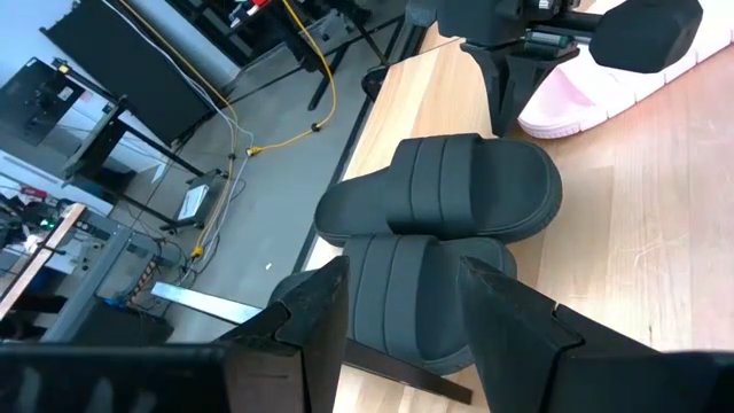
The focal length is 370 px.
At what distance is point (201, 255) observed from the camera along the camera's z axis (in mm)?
2924

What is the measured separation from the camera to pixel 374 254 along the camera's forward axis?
281 mm

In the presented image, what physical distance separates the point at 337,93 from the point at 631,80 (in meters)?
2.84

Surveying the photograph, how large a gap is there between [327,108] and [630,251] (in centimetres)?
282.4

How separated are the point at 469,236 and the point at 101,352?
25.5 centimetres

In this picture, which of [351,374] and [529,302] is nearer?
[529,302]

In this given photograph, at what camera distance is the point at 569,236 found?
0.994 ft

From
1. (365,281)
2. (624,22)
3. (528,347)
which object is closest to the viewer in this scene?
(528,347)

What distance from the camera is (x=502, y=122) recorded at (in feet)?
0.99

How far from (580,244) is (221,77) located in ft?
17.17

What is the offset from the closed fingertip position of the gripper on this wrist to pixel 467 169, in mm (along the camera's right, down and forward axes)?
(63, -50, 169)

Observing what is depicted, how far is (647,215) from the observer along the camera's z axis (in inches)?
10.83

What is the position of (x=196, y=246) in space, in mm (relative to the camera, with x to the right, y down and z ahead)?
(-1411, 290, 3012)

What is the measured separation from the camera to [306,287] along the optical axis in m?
0.08

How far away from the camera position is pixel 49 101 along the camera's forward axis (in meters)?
2.53

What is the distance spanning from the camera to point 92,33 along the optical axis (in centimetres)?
359.7

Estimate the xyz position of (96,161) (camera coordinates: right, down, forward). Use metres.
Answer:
(-2.043, -0.368, 2.750)

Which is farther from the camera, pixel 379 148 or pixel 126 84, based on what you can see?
pixel 126 84

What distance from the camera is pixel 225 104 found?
469.8 centimetres

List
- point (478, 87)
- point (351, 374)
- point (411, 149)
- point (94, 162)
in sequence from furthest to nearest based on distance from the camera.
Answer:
point (94, 162) > point (478, 87) > point (351, 374) > point (411, 149)

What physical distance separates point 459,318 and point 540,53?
18.8 cm

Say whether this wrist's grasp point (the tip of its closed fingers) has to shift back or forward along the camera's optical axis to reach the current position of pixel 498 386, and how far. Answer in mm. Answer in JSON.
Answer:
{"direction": "back", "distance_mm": 31}

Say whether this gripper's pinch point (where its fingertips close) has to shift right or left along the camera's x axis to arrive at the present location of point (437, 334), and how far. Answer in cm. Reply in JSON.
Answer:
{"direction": "right", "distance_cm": 3.4}

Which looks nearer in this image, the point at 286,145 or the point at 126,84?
the point at 286,145

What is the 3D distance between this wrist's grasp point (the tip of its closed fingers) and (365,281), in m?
0.17

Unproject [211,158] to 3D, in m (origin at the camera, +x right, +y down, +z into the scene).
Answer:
(-1.646, -0.535, 3.846)

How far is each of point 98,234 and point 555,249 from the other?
10.583ft
